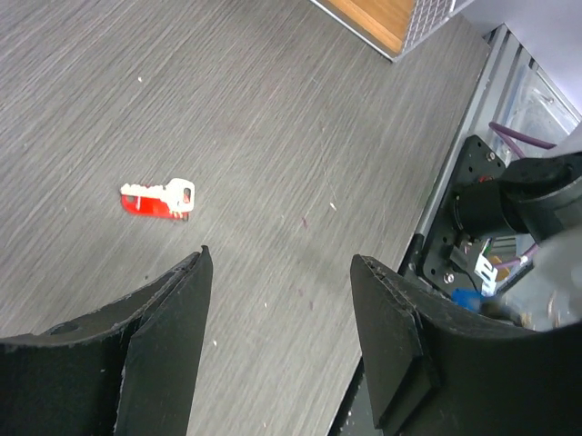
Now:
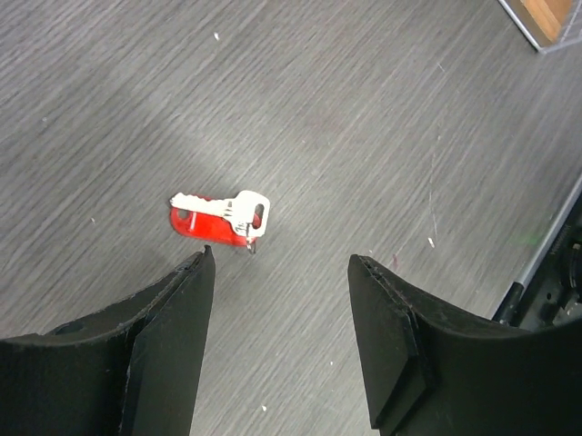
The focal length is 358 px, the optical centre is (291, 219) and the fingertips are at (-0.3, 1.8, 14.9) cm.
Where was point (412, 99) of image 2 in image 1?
[295, 104]
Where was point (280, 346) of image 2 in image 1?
[220, 293]
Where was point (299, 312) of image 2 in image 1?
[232, 266]
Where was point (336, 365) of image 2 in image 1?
[269, 306]
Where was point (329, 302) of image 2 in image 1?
[255, 256]
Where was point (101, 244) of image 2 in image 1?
[72, 225]
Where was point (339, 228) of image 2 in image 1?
[253, 200]
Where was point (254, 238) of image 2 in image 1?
[187, 212]
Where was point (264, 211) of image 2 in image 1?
[191, 192]
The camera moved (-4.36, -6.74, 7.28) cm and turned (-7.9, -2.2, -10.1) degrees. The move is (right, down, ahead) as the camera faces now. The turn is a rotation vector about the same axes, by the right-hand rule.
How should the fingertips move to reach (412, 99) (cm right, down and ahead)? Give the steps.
In image 1: (295, 104)
Lens distortion: small
With the camera's turn undone = (295, 104) rotated by (7.9, 2.2, 10.1) degrees = (335, 50)
Parallax in x = 335 - 412 = -77 px
Pixels from centre = 335 - 291 = 44 px
Depth = (focal length * move right - pixels from centre * move ahead) / parallax = (358 * (-4.36) - 44 * 7.28) / (-77) = (-1560.88 - 320.32) / (-77) = -1881.2 / (-77) = 24.4 cm
Right of the camera = (x - centre x) * depth / focal length = (412 - 291) * 24.4 / 358 = 8.2 cm
Down from the camera = (y - centre y) * depth / focal length = (99 - 219) * 24.4 / 358 = -8.2 cm
From the fingertips = (right, down, depth) - fingertips = (8.2, -8.2, 24.4) - (-0.3, 1.8, 14.9) = (8.5, -10.0, 9.5) cm
Would closing now pinch that exact spot? no
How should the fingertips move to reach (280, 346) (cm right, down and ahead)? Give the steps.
In image 1: (220, 293)
Lens distortion: small
With the camera's turn undone = (220, 293) rotated by (7.9, 2.2, 10.1) degrees = (228, 231)
Parallax in y = 231 - 346 = -115 px
Pixels from centre = 231 - 219 = 12 px
Depth = (focal length * move down - pixels from centre * move ahead) / parallax = (358 * (-6.74) - 12 * 7.28) / (-115) = (-2412.92 - 87.36) / (-115) = -2500.28 / (-115) = 21.7 cm
Right of the camera = (x - centre x) * depth / focal length = (280 - 291) * 21.7 / 358 = -0.7 cm
Down from the camera = (y - centre y) * depth / focal length = (346 - 219) * 21.7 / 358 = 7.7 cm
From the fingertips = (right, down, depth) - fingertips = (-0.7, 7.7, 21.7) - (-0.3, 1.8, 14.9) = (-0.4, 5.9, 6.8) cm
Would closing now pinch that exact spot? no
